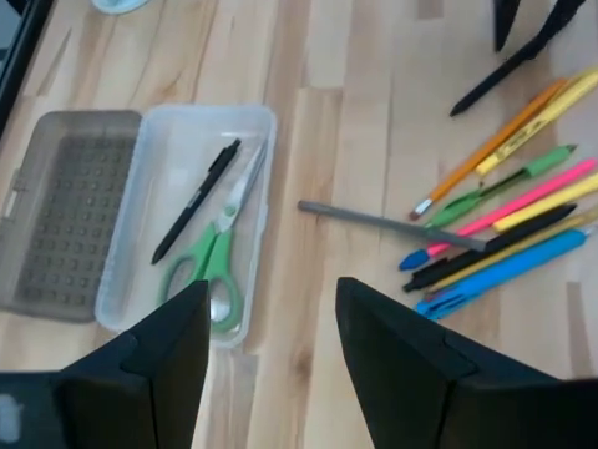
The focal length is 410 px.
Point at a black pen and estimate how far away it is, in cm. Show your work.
Pixel: (228, 154)
Edge pixels: (152, 262), (237, 140)
Size in the image = √((237 - 152)² + (262 - 140)²) = 149 px
Physical size ≈ 14.1 cm
Depth = focal length × physical size / size in the image = 410 × 14.1 / 149 = 38.8 cm
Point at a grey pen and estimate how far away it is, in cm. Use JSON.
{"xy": [430, 235], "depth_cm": 32.0}
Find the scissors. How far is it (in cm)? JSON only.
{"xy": [208, 253], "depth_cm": 36.1}
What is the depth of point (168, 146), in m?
0.418
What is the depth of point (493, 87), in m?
0.359
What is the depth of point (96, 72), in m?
0.487
